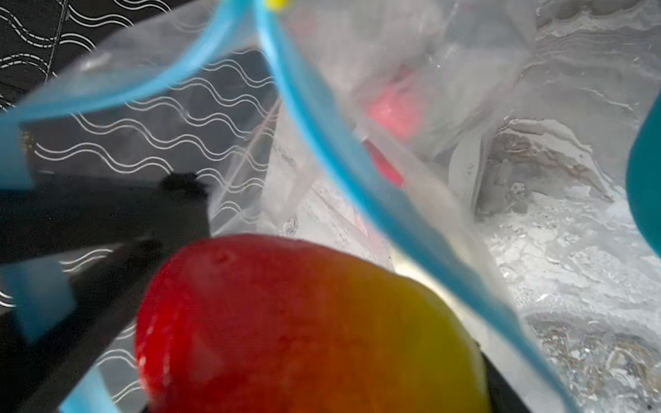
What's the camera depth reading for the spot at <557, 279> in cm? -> 24.0 centimetres or so.
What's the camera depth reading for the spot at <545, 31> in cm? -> 25.6 centimetres or so.
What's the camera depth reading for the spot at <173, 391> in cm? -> 7.4 centimetres or so.
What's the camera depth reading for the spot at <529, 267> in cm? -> 25.4 centimetres or so.
